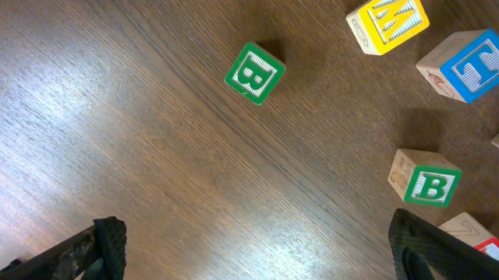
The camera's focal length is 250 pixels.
### To get the wooden cube at (425, 176) over to the wooden block at (257, 70), would it have to go right or left in the image?
Left.

### In this photo, would you say the wooden cube at (425, 176) is down or up from the wooden block at (257, 70)?
Down.

